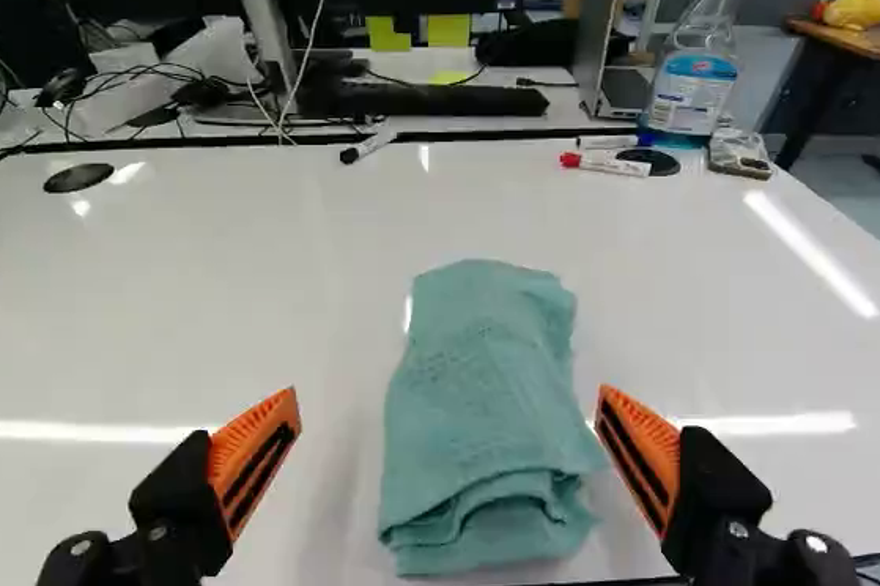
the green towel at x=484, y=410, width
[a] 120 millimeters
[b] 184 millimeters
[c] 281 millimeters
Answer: [a]
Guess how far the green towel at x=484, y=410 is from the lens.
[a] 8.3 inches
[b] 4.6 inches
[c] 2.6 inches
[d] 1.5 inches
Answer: [a]
